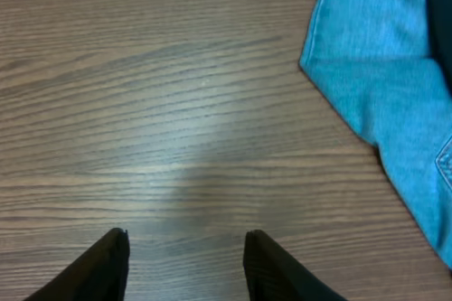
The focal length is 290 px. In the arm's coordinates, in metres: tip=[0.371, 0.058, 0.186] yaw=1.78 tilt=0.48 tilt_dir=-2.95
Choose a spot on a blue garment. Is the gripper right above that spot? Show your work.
Blue garment: pixel (370, 66)
Going straight down, the gripper lands at: (185, 182)
Gap right in the picture ≈ 0.177 m
Gap up in the picture ≈ 0.112 m
Picture right, in the arm's axes = (cos(yaw), sin(yaw)) = (cos(1.78), sin(1.78)) = (-0.208, 0.978)
Picture up, in the arm's axes = (-sin(yaw), cos(yaw)) = (-0.978, -0.208)
Move = gap right × picture right + gap up × picture up = 0.177 × (-0.208, 0.978) + 0.112 × (-0.978, -0.208) = (-0.146, 0.150) m
New position = tip + move = (0.371, 0.058) + (-0.146, 0.150) = (0.225, 0.208) m
Length of the move = √((-0.146)² + 0.150²) = 0.209 m
Lined up (within 0.02 m)? 0.209 ≥ 0.02, so no
